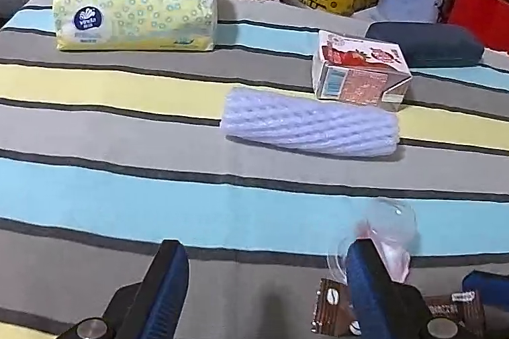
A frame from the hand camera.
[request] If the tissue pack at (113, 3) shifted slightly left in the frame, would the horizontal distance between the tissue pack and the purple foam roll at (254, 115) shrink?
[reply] no
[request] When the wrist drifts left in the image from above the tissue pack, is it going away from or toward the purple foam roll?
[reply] away from
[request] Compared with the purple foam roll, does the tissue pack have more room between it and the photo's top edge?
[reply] no
